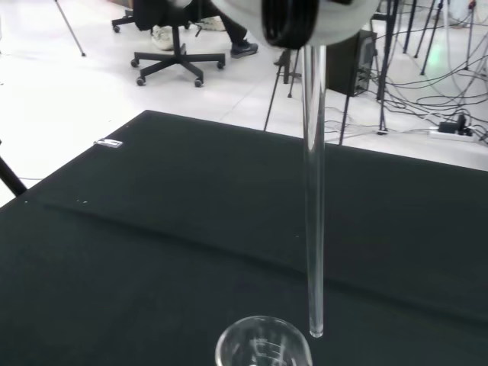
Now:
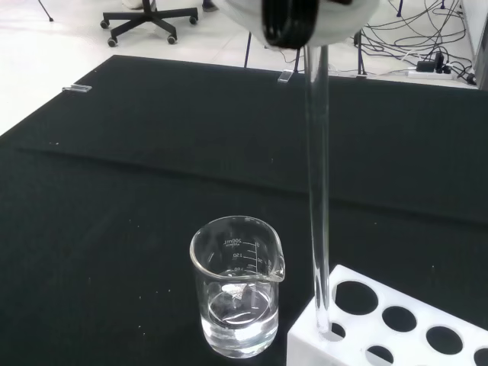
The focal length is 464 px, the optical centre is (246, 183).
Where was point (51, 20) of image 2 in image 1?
[83, 55]
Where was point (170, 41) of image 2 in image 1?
[196, 84]
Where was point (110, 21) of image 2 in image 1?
[141, 61]
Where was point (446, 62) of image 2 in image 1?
[468, 125]
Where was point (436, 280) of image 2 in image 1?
out of view
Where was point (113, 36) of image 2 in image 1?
[142, 76]
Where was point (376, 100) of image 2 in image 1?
[404, 179]
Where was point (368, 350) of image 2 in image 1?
out of view
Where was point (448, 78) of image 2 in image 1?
[470, 140]
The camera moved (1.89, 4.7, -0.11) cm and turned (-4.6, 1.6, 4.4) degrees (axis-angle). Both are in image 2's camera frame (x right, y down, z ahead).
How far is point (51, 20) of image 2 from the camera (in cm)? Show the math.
Match in image 1: (83, 55)
Lens distortion: small
With the camera's turn undone = (83, 55) rotated by (4.6, -1.6, -4.4) degrees = (53, 26)
Parallax in y = 26 − 20 = 6 px, too small to triangulate
Depth by eye ≈ 339.5 cm
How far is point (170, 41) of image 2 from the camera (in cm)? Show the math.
Match in image 1: (196, 84)
Lens distortion: small
With the camera's turn undone = (196, 84) rotated by (4.6, -1.6, -4.4) degrees = (173, 49)
Parallax in y = 49 − 41 = 8 px, too small to triangulate
Depth by eye ≈ 295.6 cm
